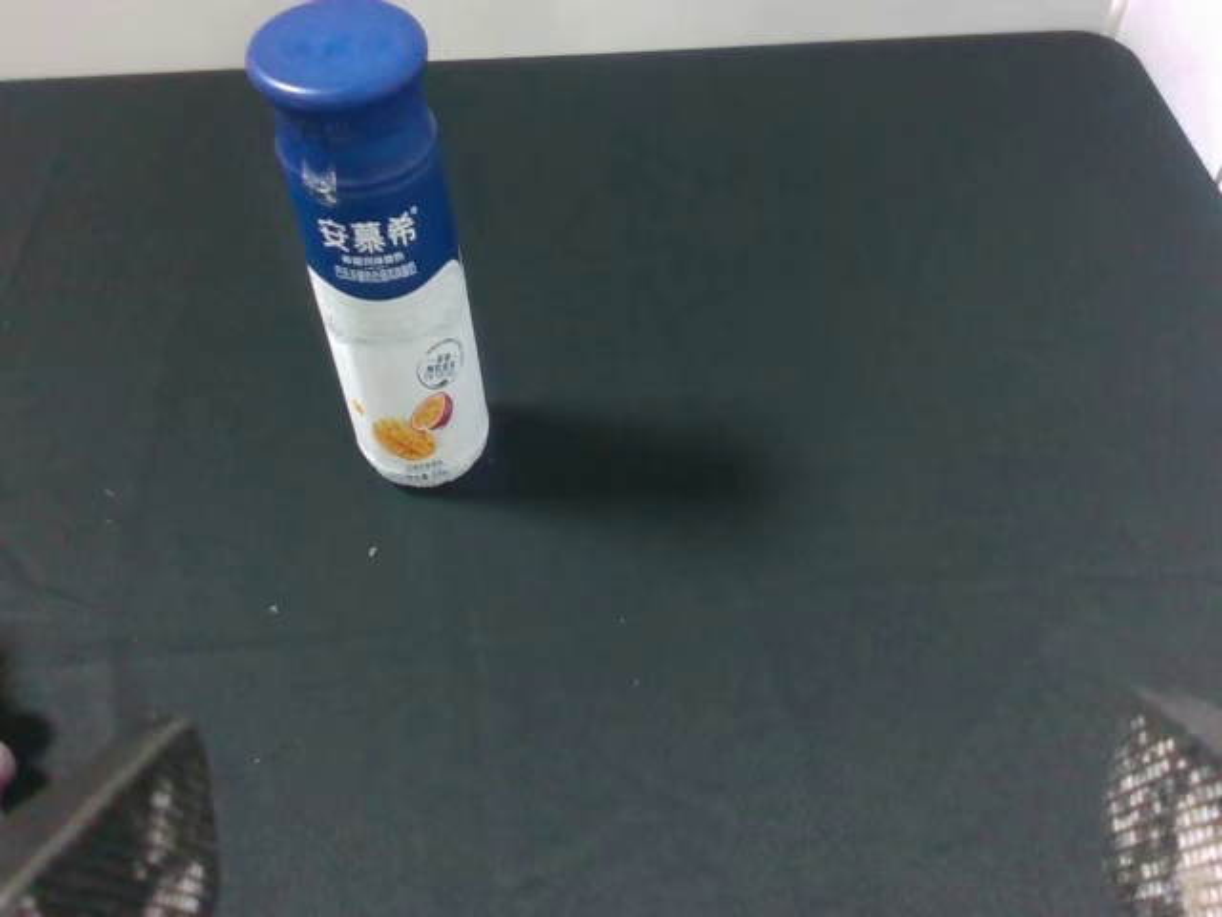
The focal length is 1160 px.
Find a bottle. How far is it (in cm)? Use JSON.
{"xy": [337, 65], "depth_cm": 31.9}
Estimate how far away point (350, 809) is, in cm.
37.3
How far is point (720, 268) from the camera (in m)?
0.544
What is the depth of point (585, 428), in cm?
47.8
